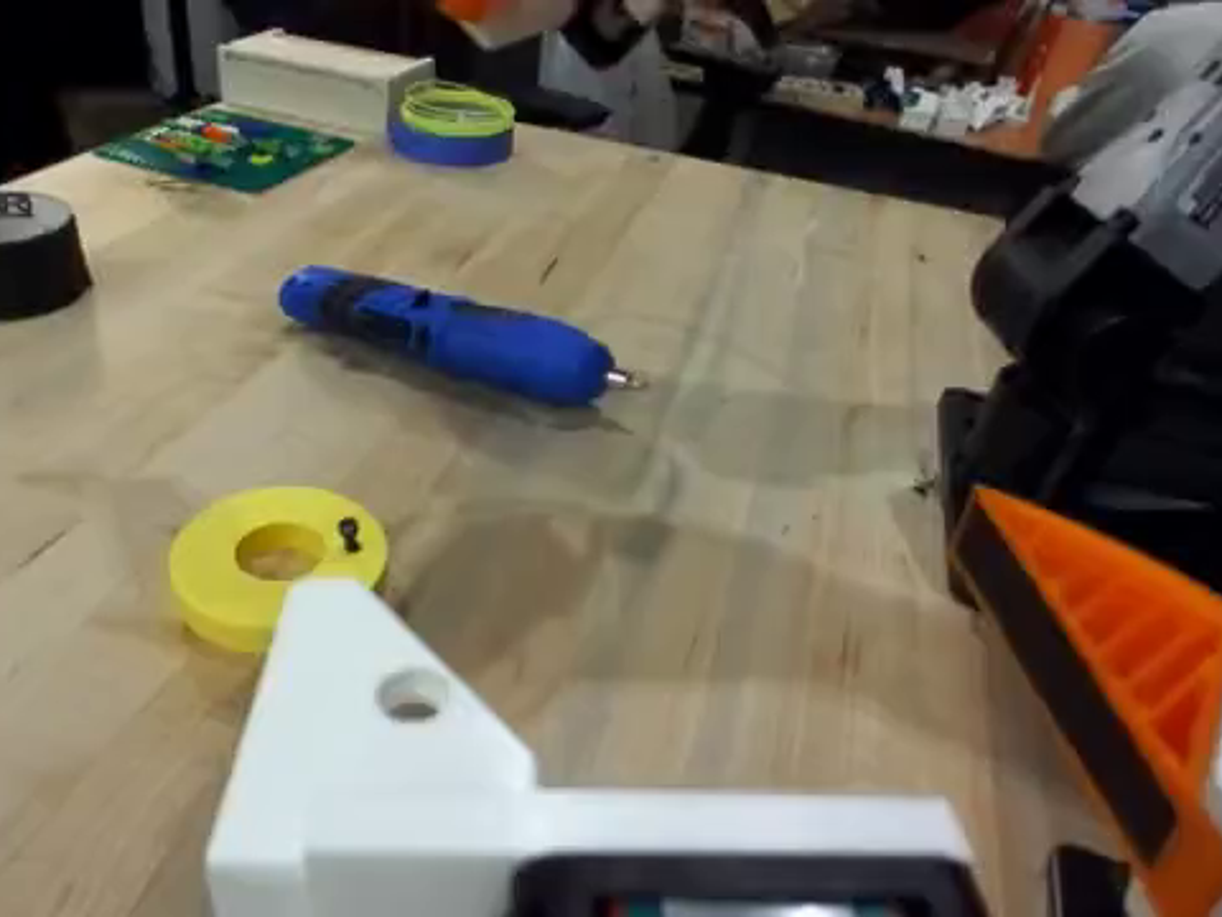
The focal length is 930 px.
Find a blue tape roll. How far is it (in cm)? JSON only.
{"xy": [451, 151], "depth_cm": 85.1}
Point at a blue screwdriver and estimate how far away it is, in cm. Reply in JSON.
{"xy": [449, 334], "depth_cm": 52.5}
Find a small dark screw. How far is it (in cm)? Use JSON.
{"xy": [350, 533], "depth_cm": 39.6}
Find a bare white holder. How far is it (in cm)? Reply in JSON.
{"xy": [390, 742], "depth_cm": 11.5}
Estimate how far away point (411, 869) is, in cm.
10.0
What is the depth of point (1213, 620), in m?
0.163
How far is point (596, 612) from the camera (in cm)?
40.2
